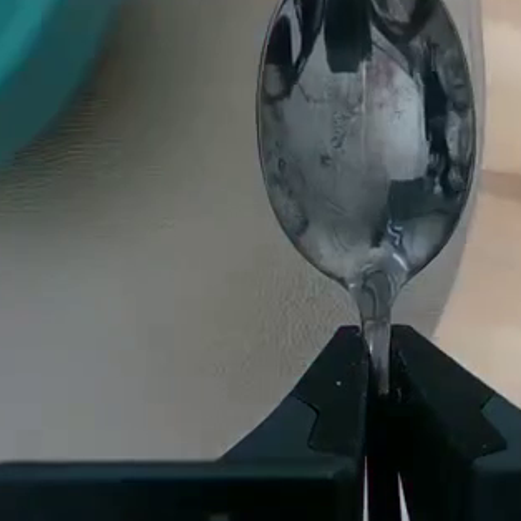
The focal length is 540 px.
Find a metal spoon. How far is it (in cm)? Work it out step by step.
Location: (364, 98)
Opposite edges: (264, 173), (472, 173)
Span in the image = 472 − 264 = 208 px
Physical span ≈ 3.9 cm
Distance = focal length × physical span / span in the image = 540 × 3.9 / 208 = 10.1 cm
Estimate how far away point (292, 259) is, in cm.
16.2
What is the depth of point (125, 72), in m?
0.161
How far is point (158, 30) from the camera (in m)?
0.162
